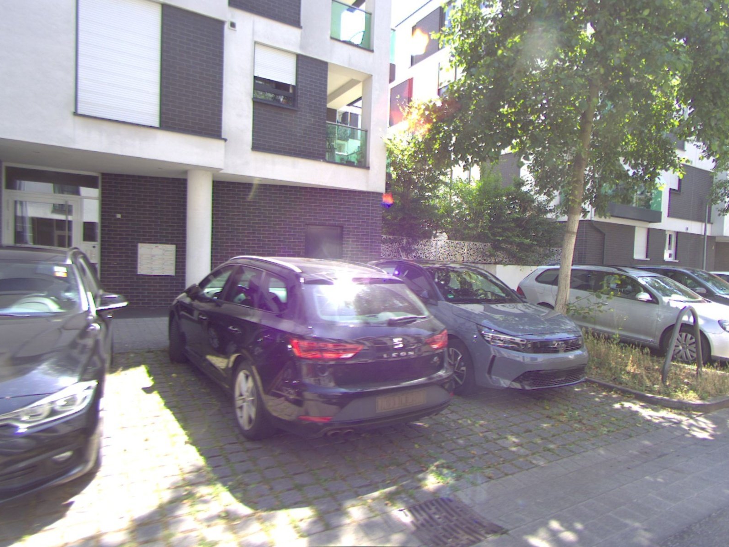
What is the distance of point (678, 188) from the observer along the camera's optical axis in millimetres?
19886

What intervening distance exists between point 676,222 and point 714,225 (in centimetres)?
281

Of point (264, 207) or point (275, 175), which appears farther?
point (264, 207)

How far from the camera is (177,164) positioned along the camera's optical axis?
921 centimetres

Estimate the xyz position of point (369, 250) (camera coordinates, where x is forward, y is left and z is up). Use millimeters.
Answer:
(11799, -129, 583)

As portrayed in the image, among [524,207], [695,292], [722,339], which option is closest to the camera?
[722,339]

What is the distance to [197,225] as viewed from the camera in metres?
9.56

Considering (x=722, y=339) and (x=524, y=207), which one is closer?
(x=722, y=339)

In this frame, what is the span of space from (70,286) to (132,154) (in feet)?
17.6

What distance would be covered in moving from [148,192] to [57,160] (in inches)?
72.3

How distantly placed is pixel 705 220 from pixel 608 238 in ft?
26.3

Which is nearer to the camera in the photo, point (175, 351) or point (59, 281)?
point (59, 281)

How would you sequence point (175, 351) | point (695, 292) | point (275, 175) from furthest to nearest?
point (275, 175) > point (695, 292) > point (175, 351)

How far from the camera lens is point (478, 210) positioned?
14.3m

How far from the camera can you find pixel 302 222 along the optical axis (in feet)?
37.5

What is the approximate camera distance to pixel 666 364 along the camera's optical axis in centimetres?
608

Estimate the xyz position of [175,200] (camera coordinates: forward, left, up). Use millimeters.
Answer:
(10681, 4490, 1664)

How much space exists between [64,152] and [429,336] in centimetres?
832

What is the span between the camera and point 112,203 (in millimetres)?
10403

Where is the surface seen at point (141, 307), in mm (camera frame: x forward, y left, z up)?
(10378, 5155, -760)

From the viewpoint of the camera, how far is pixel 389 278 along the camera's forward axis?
400 centimetres

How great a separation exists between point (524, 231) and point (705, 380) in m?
11.0

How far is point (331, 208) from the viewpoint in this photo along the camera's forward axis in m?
11.5
